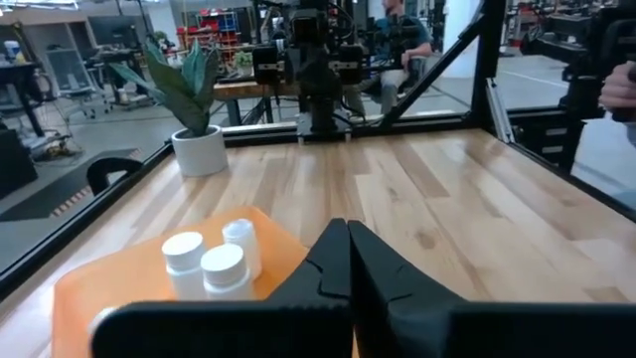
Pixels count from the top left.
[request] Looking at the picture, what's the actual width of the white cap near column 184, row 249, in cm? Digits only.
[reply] 3.4
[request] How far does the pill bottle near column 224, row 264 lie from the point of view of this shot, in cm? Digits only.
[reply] 24.8
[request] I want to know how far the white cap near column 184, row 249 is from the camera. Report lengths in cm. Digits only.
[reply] 26.9
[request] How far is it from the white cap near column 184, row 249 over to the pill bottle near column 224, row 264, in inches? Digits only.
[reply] 1.8
